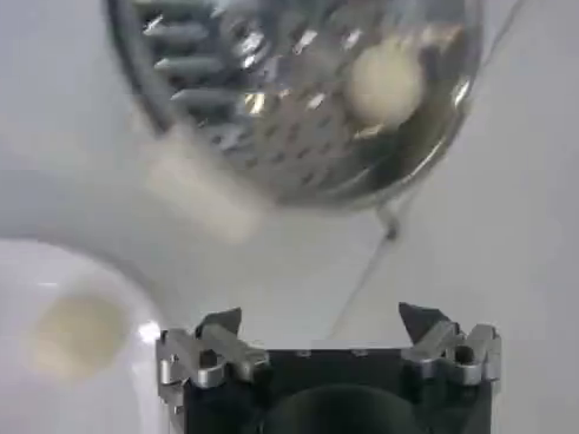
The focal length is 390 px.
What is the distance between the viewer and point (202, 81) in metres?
0.303

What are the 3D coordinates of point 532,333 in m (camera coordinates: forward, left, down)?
(0.427, -0.277, 0.132)

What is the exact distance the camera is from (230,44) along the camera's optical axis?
310 millimetres

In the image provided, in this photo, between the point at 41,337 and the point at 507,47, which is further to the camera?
the point at 507,47

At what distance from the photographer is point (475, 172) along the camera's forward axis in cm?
55.3

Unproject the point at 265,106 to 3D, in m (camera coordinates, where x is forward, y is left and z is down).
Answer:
(0.329, 0.019, -0.092)

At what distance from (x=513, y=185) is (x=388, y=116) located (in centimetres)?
25.1

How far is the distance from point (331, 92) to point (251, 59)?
79 millimetres

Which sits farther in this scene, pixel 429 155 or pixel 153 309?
pixel 153 309

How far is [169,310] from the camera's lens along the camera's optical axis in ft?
1.447

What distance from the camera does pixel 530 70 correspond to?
0.594 m

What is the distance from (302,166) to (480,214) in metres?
0.297

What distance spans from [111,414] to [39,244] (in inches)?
7.68

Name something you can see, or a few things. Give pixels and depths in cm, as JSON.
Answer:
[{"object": "baozi", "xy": [386, 80], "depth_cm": 35.6}, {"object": "steamer", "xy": [160, 81], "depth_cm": 28.0}]

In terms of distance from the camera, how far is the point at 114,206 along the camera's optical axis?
1.346 ft

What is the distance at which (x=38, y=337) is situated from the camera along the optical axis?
384mm

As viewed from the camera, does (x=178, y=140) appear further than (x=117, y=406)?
No

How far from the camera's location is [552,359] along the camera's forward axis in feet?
1.339
